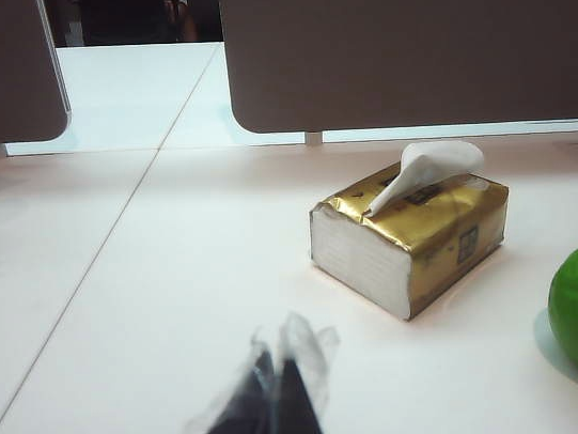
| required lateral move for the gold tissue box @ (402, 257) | Right |
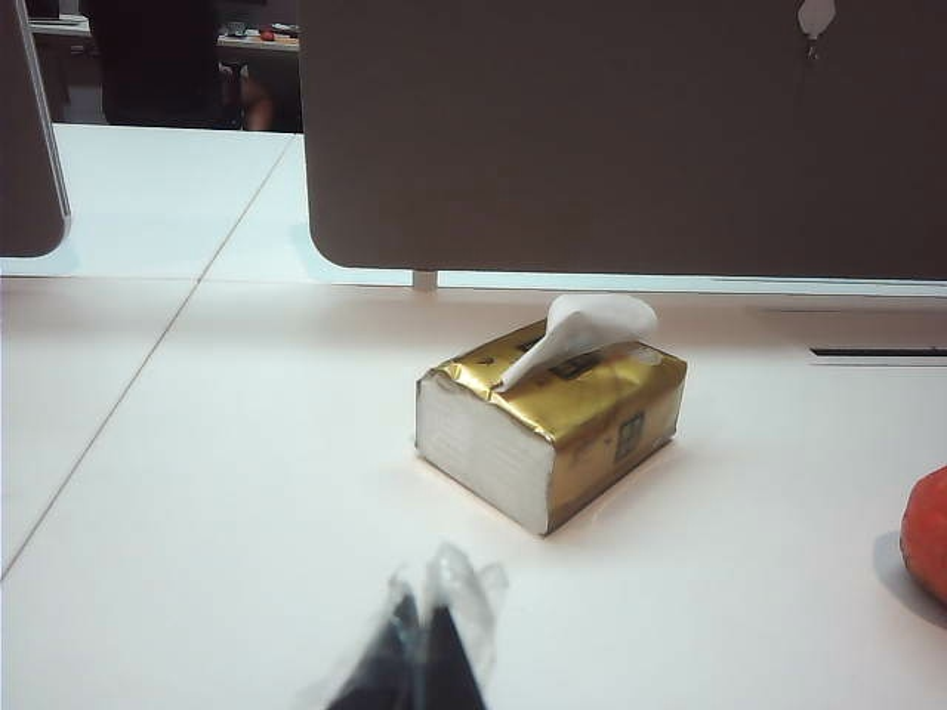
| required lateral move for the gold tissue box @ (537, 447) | Right |
